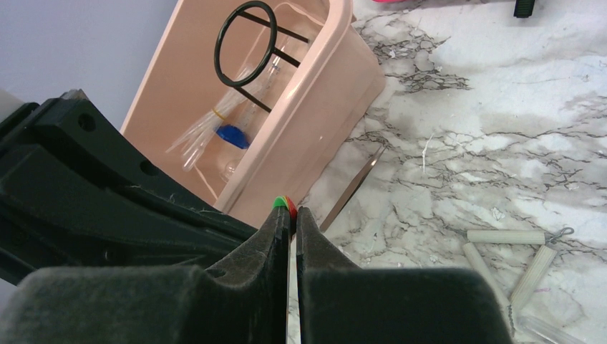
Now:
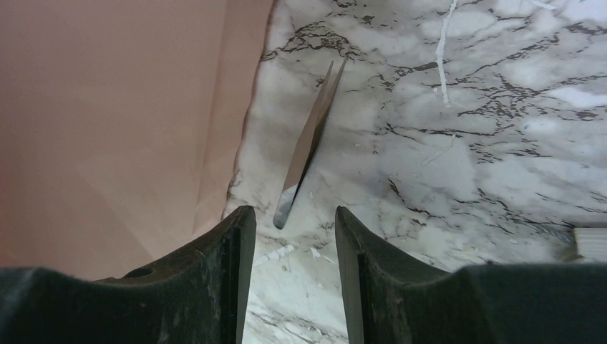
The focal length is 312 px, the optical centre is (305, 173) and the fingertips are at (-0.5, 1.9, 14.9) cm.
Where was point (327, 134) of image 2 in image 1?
[367, 179]
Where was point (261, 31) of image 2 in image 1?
[349, 129]
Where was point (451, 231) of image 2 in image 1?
[418, 234]
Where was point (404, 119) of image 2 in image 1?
[405, 177]
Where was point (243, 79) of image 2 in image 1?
[335, 145]
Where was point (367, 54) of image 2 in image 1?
[395, 148]
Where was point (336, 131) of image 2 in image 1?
[372, 179]
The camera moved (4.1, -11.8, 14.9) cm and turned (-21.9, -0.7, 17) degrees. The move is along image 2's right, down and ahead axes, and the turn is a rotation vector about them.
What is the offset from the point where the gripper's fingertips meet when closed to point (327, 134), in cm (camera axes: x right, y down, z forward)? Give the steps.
In image 1: (367, 179)
Lens distortion: small
Without the rotation = (367, 179) rotated by (21.9, 0.7, -17) degrees = (356, 35)
Shift in y = 35 - 134 = -99 px
Pixels from centre = 35 - 173 = -138 px
Depth = (focal length * move down - pixels from centre * move ahead) / shift = (312 * (-11.8) - (-138) * 14.9) / (-99) = (-3681.6 - (-2056.2)) / (-99) = -1625.4 / (-99) = 16.4 cm
Right of the camera = (x - centre x) * depth / focal length = (327 - 305) * 16.4 / 312 = 1.2 cm
Down from the camera = (y - centre y) * depth / focal length = (134 - 173) * 16.4 / 312 = -2.0 cm
From the fingertips = (right, down, depth) - fingertips = (1.2, -2.0, 16.4) - (-0.5, 1.9, 14.9) = (1.7, -3.9, 1.5) cm
Would closing now pinch that exact spot? no
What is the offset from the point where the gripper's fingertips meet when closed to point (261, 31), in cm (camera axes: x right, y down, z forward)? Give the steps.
In image 1: (349, 129)
Lens distortion: small
Without the rotation = (349, 129) rotated by (21.9, 0.7, -17) degrees = (323, -19)
Shift in x = 323 - 261 = 62 px
Pixels from centre = 323 - 305 = 18 px
Depth = (focal length * move right - pixels from centre * move ahead) / shift = (312 * 4.1 - 18 * 14.9) / 62 = (1279.2 - 268.2) / 62 = 1011 / 62 = 16.3 cm
Right of the camera = (x - centre x) * depth / focal length = (261 - 305) * 16.3 / 312 = -2.3 cm
Down from the camera = (y - centre y) * depth / focal length = (31 - 173) * 16.3 / 312 = -7.4 cm
From the fingertips = (right, down, depth) - fingertips = (-2.3, -7.4, 16.3) - (-0.5, 1.9, 14.9) = (-1.8, -9.3, 1.4) cm
Would closing now pinch that exact spot? no
